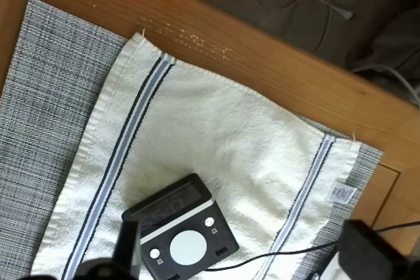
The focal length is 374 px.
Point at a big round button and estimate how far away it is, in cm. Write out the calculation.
Location: (189, 247)
Edge pixels: (175, 260), (200, 234)
Size in the image = sqrt((200 - 175)^2 + (260 - 234)^2) = 36 px
Actual size ≈ 4.0 cm
Distance from the camera = focal length * actual size / size in the image = 374 * 4.0 / 36 = 41.6 cm
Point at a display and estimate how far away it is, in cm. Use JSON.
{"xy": [170, 204], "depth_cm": 41.1}
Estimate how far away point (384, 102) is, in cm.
46.1
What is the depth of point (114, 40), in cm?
39.0
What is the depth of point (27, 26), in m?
0.371
